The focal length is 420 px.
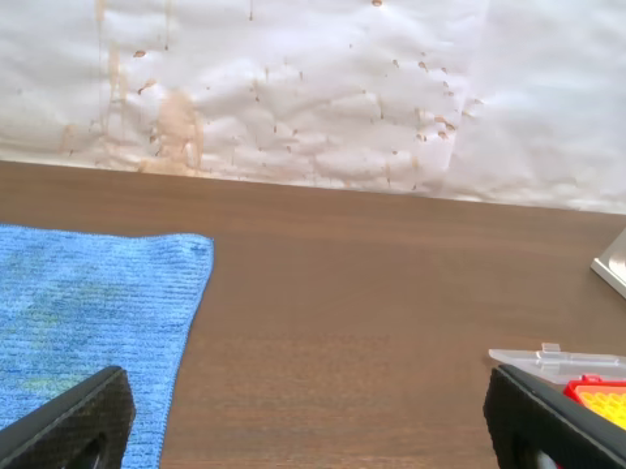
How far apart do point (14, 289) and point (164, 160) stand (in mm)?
289

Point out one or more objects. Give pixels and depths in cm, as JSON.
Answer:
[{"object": "blue cloth", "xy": [21, 325], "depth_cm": 31.3}, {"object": "stained white wall", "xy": [308, 78], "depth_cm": 55.6}]

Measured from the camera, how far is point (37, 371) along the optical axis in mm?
279

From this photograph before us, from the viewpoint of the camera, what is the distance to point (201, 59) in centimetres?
53.4

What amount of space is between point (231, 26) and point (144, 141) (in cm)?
19.2

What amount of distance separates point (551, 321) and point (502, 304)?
0.045 metres

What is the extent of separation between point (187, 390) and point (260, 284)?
134 mm

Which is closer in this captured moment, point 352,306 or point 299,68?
point 352,306

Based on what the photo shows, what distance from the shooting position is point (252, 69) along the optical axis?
1.790 feet

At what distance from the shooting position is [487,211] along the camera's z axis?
623mm

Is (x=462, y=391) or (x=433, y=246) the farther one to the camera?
(x=433, y=246)

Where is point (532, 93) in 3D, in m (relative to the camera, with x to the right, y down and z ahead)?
(0.304, -0.196, 0.593)

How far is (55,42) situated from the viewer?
0.504 metres

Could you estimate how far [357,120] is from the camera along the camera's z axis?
0.585 meters

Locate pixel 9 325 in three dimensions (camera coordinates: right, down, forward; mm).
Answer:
(-231, 69, 311)

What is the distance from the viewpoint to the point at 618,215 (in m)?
0.680

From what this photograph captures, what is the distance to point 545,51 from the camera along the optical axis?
1.869 ft

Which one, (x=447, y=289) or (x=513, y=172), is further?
(x=513, y=172)
